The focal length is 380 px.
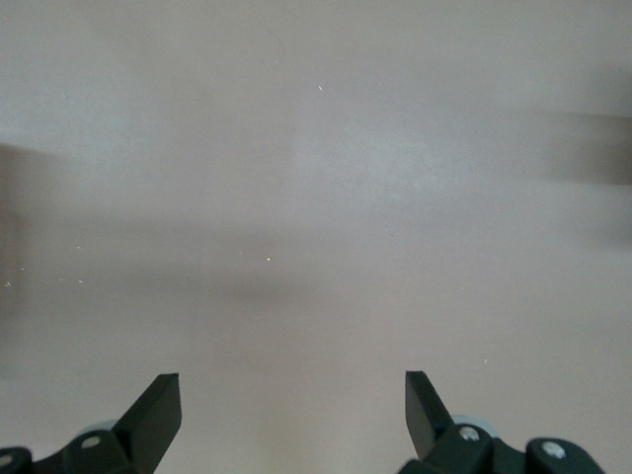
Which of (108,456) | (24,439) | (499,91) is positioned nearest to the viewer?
(108,456)

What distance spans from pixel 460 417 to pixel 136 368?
0.55 meters

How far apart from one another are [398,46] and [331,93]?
12.1cm

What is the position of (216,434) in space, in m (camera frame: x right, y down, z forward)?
(-0.176, 0.339, 0.658)

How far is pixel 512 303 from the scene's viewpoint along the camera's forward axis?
61.4 cm

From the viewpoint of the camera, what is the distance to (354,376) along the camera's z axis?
0.64 m

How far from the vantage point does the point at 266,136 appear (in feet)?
1.94

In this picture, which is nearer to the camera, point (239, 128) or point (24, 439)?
point (239, 128)

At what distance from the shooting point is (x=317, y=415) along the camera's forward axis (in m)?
0.65

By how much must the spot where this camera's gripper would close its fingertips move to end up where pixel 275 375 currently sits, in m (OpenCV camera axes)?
(-0.062, 0.171, 0.477)

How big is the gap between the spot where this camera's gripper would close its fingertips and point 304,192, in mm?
457

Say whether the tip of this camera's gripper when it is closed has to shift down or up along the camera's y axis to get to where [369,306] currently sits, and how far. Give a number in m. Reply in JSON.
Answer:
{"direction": "down", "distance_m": 0.051}

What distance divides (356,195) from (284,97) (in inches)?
7.33

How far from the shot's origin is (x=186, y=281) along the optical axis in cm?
62.4

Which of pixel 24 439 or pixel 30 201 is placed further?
pixel 24 439

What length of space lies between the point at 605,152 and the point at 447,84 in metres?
0.27

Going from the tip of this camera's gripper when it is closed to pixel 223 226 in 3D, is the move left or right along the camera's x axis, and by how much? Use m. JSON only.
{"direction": "left", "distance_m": 0.141}

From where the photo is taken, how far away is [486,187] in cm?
59.2

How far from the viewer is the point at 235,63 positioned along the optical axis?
1.899 ft

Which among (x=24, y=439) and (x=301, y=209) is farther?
(x=24, y=439)

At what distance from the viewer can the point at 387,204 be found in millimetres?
600

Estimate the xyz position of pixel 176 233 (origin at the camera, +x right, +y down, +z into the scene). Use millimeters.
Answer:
(-229, -8, 615)

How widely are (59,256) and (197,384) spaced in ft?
1.02

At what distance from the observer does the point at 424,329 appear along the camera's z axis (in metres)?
0.62

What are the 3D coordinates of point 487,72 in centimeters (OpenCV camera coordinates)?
(25.4, -25.0, 57.0)

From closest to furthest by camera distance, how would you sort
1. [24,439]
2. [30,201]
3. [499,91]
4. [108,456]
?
[108,456], [499,91], [30,201], [24,439]

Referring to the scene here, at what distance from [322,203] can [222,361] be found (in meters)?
0.31
